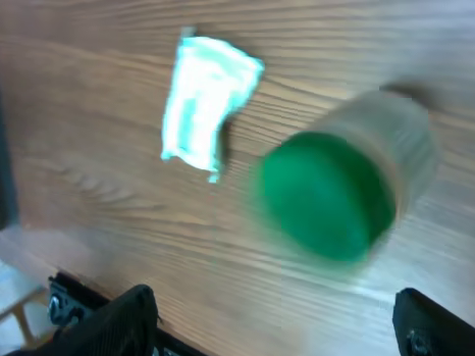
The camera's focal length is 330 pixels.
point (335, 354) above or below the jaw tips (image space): below
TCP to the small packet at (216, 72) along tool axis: 222 mm
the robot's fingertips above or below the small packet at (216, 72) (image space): below
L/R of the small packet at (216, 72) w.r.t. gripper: left
